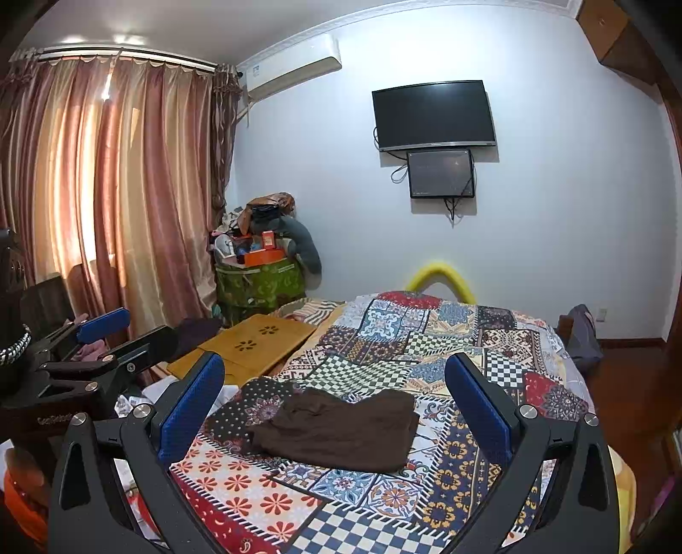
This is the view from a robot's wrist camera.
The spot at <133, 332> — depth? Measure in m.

1.28 m.

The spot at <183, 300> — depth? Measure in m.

1.63 m.

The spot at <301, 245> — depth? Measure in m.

1.86 m.

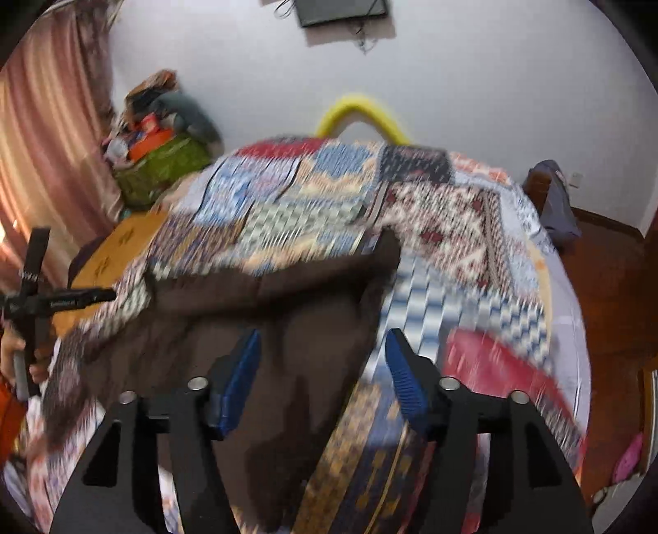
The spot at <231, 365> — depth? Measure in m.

0.08 m.

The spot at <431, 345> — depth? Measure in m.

0.18 m.

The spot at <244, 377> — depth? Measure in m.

0.09 m.

